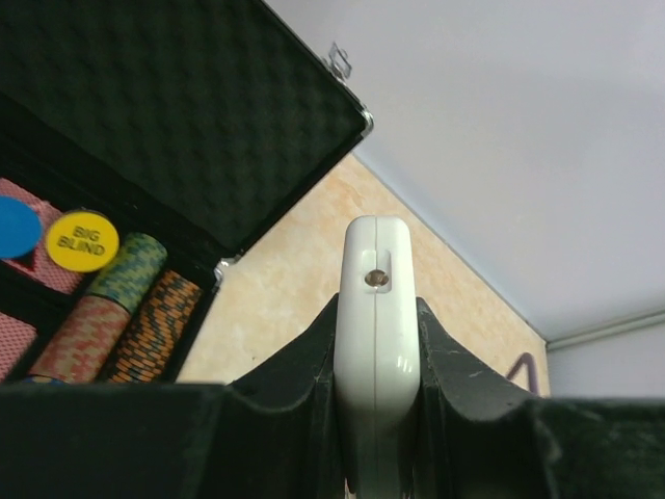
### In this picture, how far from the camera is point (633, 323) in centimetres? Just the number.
95

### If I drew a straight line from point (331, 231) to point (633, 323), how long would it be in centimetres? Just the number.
77

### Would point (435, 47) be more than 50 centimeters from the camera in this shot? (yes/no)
yes

